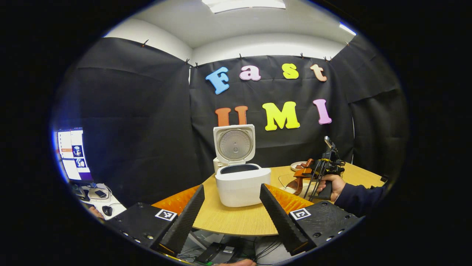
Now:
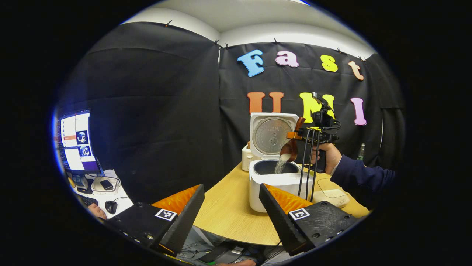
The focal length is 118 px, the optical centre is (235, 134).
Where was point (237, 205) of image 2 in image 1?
[213, 204]
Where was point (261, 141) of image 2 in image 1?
[225, 150]
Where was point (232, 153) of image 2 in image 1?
[207, 165]
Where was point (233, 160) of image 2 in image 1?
[208, 170]
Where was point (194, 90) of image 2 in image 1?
[168, 110]
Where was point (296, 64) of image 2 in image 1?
[258, 77]
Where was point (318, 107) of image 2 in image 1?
[280, 115]
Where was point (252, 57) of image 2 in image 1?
[218, 74]
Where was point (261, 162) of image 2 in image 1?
[227, 167]
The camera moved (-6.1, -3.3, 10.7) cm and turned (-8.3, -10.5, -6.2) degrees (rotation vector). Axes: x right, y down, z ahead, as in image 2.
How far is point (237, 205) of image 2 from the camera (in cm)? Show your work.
Same point in image 1: (213, 204)
Lens distortion: too large to triangulate
Depth ≈ 38.1 cm
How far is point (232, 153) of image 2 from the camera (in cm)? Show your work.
Same point in image 1: (207, 165)
Lens distortion: too large to triangulate
Depth ≈ 106.5 cm
